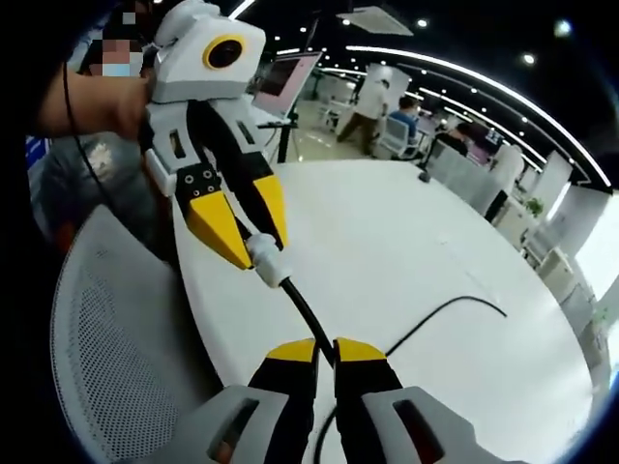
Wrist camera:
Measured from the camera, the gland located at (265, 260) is 117 mm away.
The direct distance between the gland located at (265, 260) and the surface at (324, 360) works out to 194 mm.
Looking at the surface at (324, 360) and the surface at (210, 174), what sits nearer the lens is the surface at (210, 174).
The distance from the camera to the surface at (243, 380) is 194 mm.
